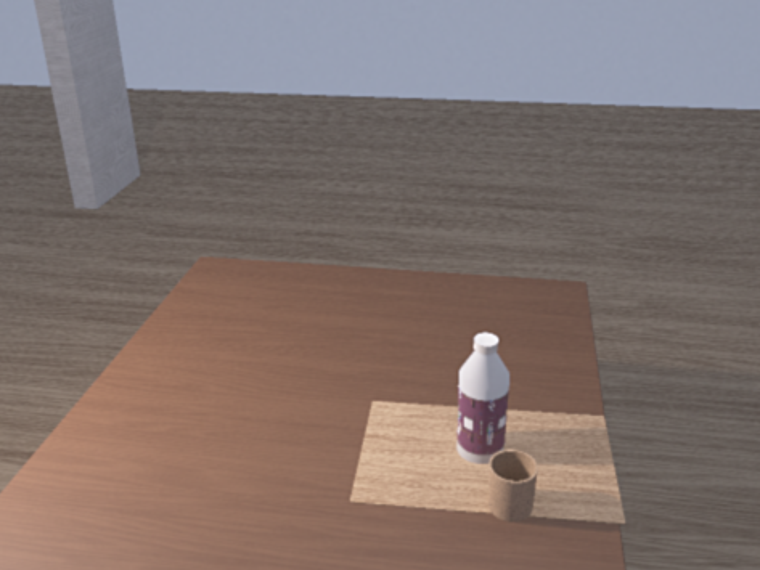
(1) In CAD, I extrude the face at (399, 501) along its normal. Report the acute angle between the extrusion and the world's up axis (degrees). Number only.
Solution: 3
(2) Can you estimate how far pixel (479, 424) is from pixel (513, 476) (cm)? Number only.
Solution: 8
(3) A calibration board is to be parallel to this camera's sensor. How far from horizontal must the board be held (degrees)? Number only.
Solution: 61
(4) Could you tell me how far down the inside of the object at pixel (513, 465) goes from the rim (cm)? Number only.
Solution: 6
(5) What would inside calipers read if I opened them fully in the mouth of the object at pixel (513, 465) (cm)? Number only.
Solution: 5
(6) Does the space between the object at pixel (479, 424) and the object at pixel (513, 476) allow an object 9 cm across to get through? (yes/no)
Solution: no
